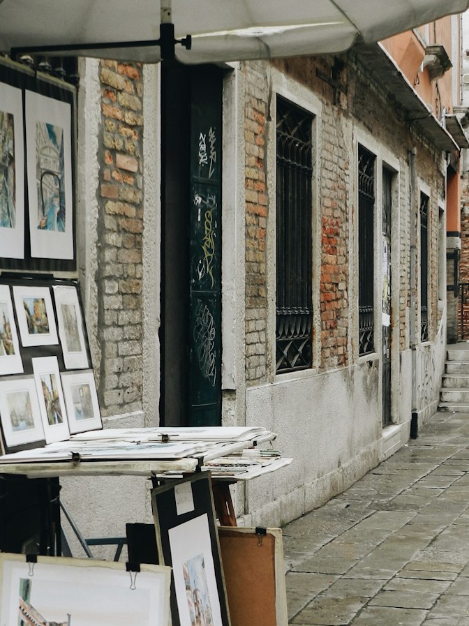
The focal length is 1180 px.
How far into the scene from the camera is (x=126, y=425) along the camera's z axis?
5807 mm

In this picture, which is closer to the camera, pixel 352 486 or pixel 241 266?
pixel 241 266

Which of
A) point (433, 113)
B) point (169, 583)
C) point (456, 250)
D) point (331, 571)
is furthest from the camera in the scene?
point (456, 250)

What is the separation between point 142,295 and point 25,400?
7.44ft

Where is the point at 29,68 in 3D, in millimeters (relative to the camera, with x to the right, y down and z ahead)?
(-783, -937, 4551)

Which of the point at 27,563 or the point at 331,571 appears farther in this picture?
the point at 331,571

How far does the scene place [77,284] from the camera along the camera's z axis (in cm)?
434

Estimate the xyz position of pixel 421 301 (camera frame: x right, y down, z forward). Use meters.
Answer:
(2.53, -0.15, 15.94)

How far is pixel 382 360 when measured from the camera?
12314 mm

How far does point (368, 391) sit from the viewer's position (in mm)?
11160

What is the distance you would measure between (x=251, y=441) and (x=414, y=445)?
9691mm

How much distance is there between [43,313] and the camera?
13.3ft

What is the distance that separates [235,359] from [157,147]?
163cm

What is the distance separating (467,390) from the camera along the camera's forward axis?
17011mm

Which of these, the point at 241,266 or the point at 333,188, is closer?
the point at 241,266

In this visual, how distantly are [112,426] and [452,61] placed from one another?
14216 mm

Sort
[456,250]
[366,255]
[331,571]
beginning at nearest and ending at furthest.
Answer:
[331,571], [366,255], [456,250]

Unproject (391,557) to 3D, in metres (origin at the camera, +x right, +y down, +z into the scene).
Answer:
(0.95, 1.48, 7.12)

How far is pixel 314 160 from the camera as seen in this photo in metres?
9.40

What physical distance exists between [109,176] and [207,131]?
165 cm

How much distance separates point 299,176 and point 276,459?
535 cm

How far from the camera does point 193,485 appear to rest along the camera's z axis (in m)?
3.68

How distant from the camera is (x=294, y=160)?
8.93 m
